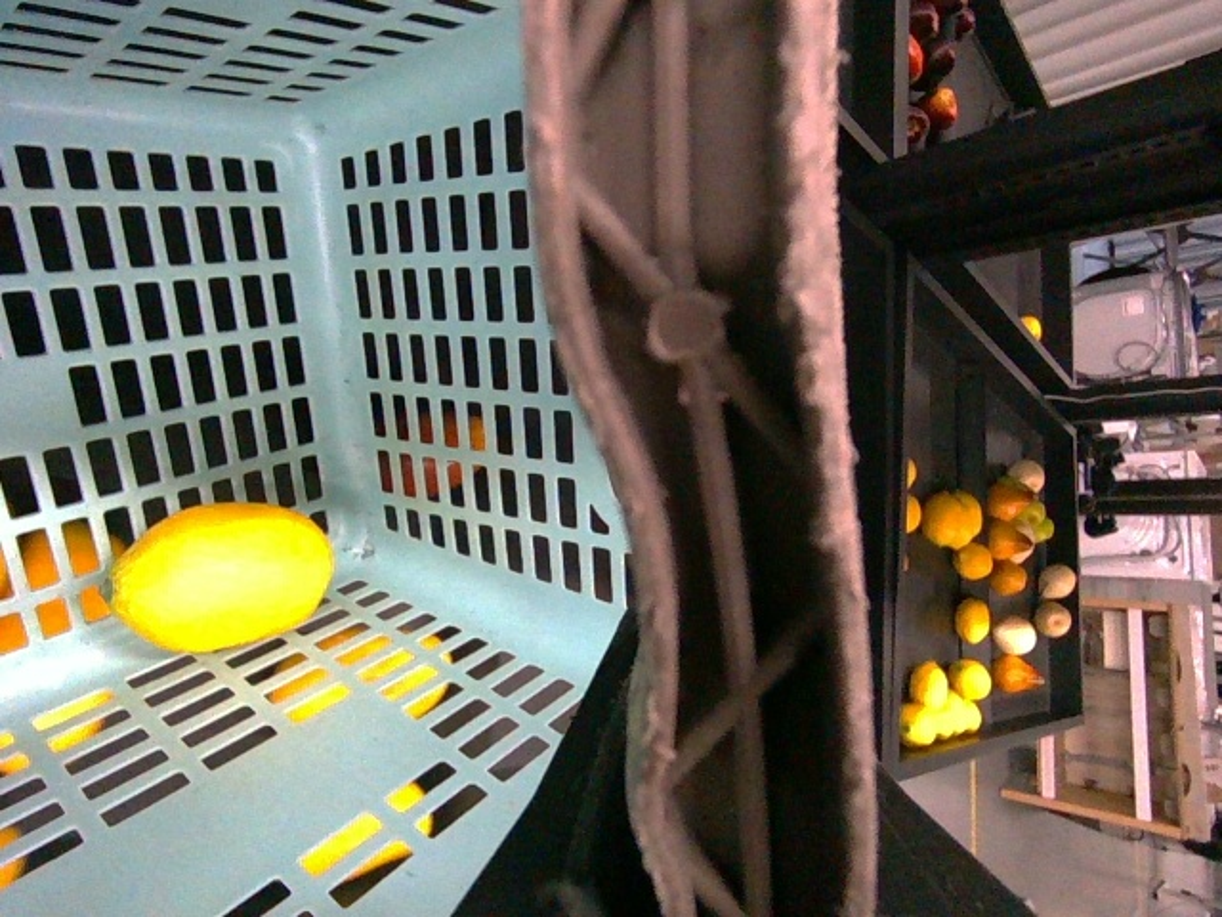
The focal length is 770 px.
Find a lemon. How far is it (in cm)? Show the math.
Pixel: (220, 575)
Endpoints: (203, 505), (239, 646)
Span in the image = √((239 - 203)² + (646 - 505)²) = 146 px
Physical span ≈ 5.5 cm
Distance = focal length · physical span / span in the image = 770 · 5.5 / 146 = 29.0 cm
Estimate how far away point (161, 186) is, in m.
0.277
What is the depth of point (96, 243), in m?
0.265
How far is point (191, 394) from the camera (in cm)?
29.7
